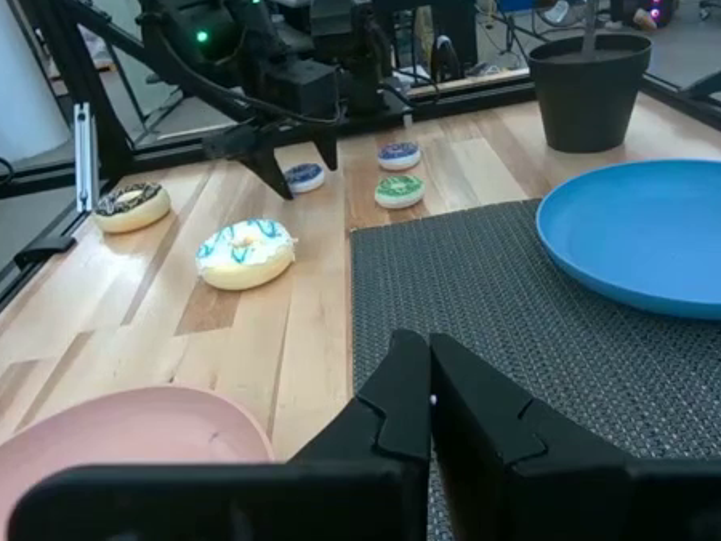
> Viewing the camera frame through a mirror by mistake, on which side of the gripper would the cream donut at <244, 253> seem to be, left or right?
Right
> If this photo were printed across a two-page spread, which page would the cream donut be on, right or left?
Left
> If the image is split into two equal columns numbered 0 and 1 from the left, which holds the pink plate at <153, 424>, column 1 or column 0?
Column 0
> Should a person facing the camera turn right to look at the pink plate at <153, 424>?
Yes
